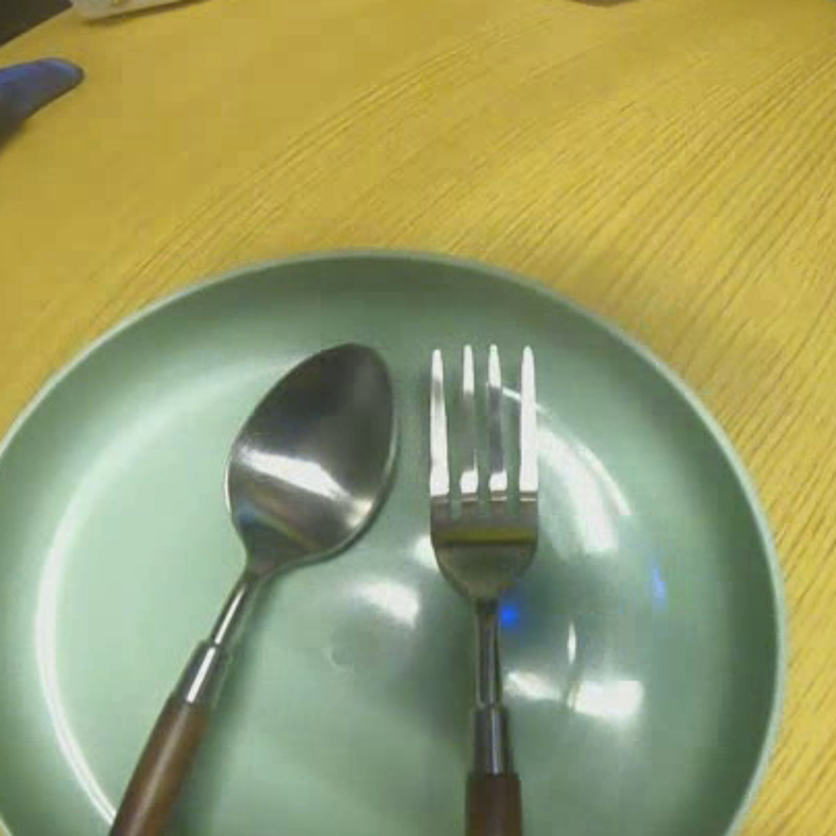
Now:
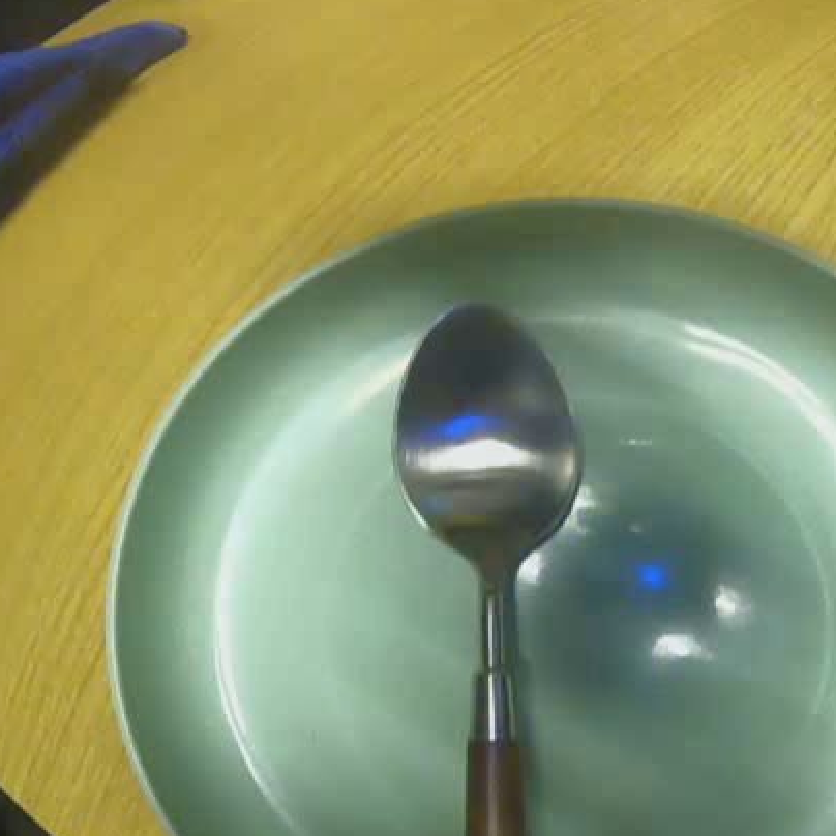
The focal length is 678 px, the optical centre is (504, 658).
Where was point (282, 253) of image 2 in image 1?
[117, 302]
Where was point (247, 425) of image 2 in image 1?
[64, 464]
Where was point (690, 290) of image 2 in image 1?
[454, 339]
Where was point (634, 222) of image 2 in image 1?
[407, 278]
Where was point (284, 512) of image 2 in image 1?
[92, 542]
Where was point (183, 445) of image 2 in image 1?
[10, 482]
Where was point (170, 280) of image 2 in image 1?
[23, 323]
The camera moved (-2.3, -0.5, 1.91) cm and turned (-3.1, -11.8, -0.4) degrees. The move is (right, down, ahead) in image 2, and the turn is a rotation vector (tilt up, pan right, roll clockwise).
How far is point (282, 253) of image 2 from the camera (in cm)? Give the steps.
In image 1: (117, 302)
Lens distortion: too large to triangulate
Estimated depth: about 15.6 cm
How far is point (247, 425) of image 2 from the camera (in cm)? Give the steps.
In image 1: (64, 464)
Lens distortion: too large to triangulate
Estimated depth: about 13.9 cm
